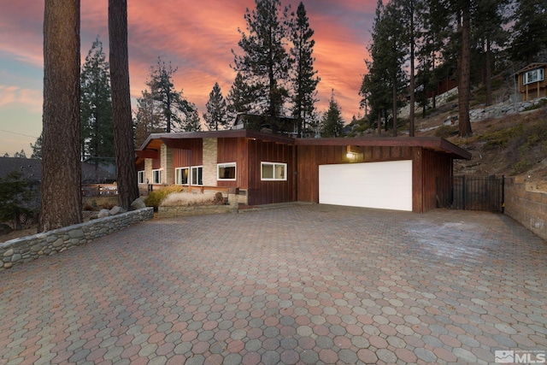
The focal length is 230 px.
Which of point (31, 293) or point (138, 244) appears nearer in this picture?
point (31, 293)

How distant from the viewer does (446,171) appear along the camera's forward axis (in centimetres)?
1165

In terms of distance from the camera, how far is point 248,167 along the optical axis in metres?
10.5

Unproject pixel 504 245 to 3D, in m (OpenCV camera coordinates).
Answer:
(4.79, 1.31, 4.70)

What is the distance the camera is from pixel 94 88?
31.5 m

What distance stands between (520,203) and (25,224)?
16991mm

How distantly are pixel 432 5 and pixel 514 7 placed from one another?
1207 cm

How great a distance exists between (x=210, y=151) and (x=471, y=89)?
38.5m

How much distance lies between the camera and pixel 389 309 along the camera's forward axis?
2465 mm

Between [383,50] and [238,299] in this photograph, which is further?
[383,50]

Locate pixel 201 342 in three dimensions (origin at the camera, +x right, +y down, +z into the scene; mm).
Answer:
(-652, 1442, 2047)

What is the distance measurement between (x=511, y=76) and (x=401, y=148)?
33.9 m

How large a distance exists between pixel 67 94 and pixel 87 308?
554cm

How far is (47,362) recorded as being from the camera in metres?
1.92

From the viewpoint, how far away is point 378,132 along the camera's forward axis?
3284cm

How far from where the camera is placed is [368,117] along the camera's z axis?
34.5m

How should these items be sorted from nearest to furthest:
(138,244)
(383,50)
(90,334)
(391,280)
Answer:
(90,334), (391,280), (138,244), (383,50)

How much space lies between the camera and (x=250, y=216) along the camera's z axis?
28.4 ft

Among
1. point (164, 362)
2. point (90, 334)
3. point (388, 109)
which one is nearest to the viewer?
point (164, 362)

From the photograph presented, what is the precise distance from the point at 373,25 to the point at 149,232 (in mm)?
35851

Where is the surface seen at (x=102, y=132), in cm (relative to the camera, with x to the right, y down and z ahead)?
(-2353, -684, 3130)

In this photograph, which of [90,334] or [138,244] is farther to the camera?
[138,244]

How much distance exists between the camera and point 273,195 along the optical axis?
11.6m
